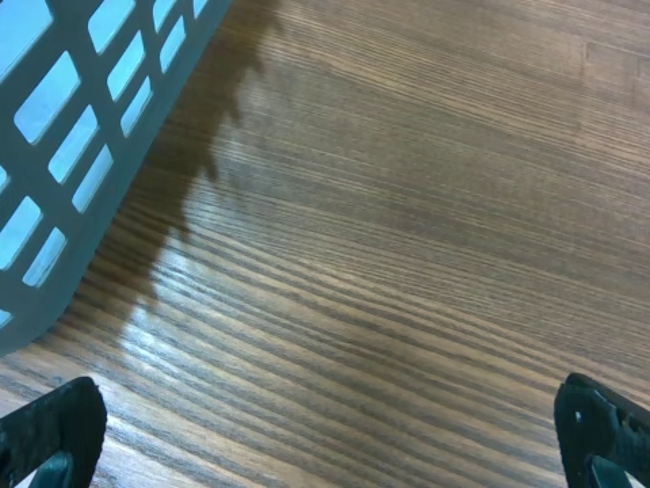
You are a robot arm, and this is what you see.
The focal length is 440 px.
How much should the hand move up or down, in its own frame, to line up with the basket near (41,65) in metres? 0.064 up
